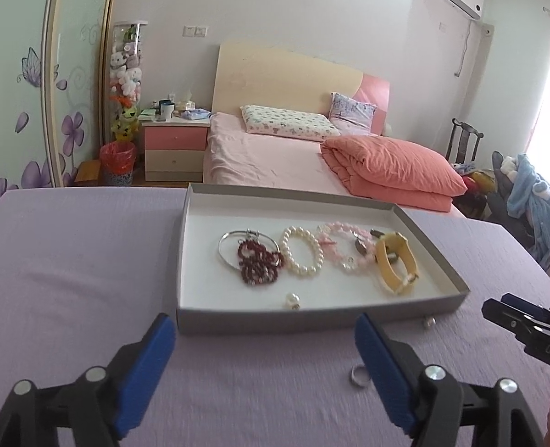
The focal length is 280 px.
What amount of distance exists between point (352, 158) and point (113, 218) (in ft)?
3.938

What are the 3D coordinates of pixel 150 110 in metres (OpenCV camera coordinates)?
(-0.876, -0.826, 1.768)

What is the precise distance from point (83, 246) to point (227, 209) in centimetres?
19.0

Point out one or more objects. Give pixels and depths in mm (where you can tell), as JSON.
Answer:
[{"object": "pink bead bracelet", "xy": [347, 244]}, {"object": "dark red bead bracelet", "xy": [260, 263]}, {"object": "pearl earring", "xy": [292, 300], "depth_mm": 261}, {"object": "bedside cabinet", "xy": [175, 148], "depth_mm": 1810}, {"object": "pink bed", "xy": [290, 162], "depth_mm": 1441}, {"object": "purple cloth", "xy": [38, 313], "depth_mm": 180}]

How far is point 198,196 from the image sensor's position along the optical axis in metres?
0.361

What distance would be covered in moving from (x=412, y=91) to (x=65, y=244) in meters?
2.880

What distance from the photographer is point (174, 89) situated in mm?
1867

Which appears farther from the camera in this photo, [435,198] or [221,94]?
[221,94]

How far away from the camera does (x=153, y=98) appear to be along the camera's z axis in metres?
1.858

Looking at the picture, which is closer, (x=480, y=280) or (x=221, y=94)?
(x=480, y=280)

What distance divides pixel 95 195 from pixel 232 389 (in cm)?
33.4

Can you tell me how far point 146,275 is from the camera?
254 millimetres

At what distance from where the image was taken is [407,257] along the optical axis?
33.1 centimetres

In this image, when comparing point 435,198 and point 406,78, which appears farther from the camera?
point 406,78

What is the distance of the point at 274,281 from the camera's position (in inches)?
11.02

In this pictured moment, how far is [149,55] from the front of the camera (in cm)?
167.1

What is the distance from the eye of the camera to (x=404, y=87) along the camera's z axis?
7.385ft

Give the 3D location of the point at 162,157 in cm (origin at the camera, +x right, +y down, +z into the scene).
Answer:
(-77.5, -47.2, 182.0)
